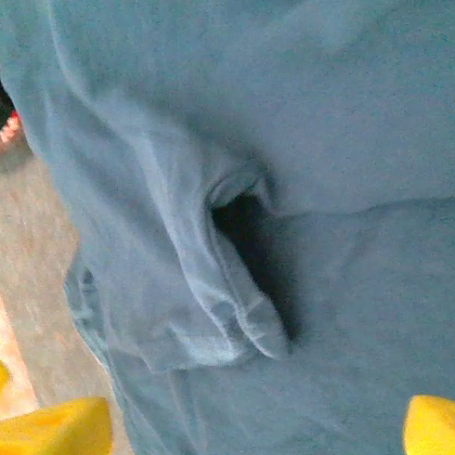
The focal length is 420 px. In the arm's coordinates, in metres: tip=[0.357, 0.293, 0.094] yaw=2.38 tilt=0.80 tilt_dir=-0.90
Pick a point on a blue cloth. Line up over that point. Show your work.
Blue cloth: pixel (395, 140)
Going straight down, the gripper lands at: (414, 307)
Error right in the picture: about -0.012 m
Error up in the picture: about 0.053 m
Picture right, in the arm's axes = (cos(yaw), sin(yaw)) = (cos(2.38), sin(2.38)) = (-0.724, 0.690)
Picture up, in the arm's axes = (-sin(yaw), cos(yaw)) = (-0.690, -0.724)
Move = error right * picture right + error up * picture up = -0.012 * (-0.724, 0.690) + 0.053 * (-0.690, -0.724) = (-0.028, -0.047) m
Target = tip + move = (0.357, 0.293) + (-0.028, -0.047) = (0.329, 0.246) m
Distance to move = sqrt((-0.028)^2 + (-0.047)^2) = 0.055 m
Lined up already (within 0.02 m)? 0.055 >= 0.02, so no
